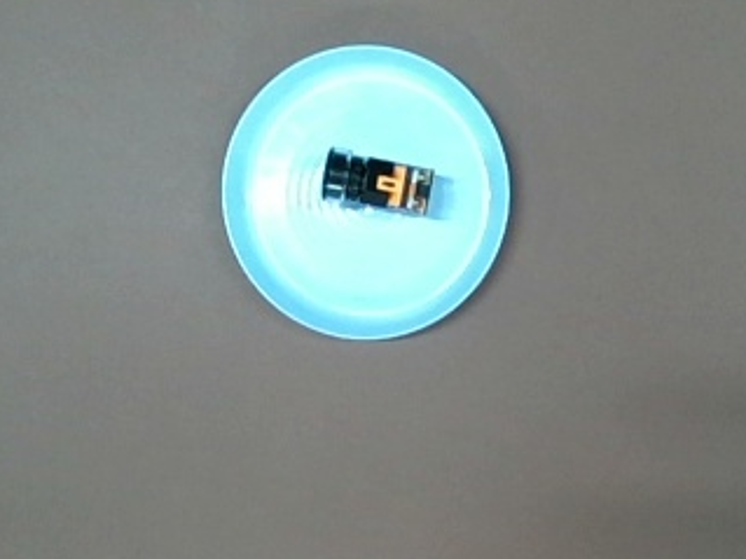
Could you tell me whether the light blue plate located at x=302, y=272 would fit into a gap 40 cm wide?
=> Yes.
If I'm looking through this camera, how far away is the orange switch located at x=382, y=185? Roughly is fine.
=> The photo places the orange switch located at x=382, y=185 at a depth of 55 cm.
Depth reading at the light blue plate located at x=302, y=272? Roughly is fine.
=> The camera sees the light blue plate located at x=302, y=272 at a depth of 60 cm.
